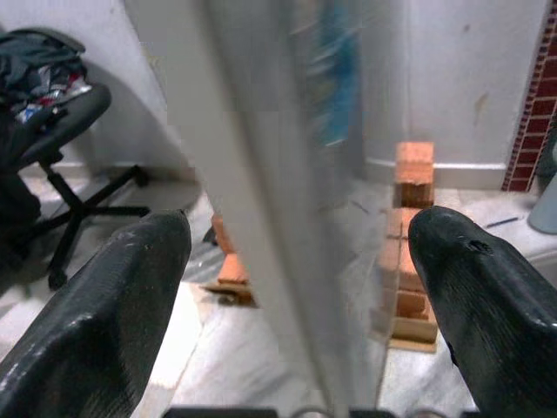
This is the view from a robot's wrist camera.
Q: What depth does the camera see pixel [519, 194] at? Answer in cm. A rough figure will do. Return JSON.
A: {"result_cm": 103}
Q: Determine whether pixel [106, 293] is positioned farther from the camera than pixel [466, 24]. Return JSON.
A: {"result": false}
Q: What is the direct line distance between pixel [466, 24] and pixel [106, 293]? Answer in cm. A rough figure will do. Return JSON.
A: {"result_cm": 101}
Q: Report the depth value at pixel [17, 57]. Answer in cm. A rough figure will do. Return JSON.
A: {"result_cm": 102}
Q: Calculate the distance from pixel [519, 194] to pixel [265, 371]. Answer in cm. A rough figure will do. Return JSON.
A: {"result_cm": 88}
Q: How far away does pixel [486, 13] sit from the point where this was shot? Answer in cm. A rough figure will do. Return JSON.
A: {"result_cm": 81}
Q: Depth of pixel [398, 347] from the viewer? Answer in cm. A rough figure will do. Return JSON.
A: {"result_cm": 79}
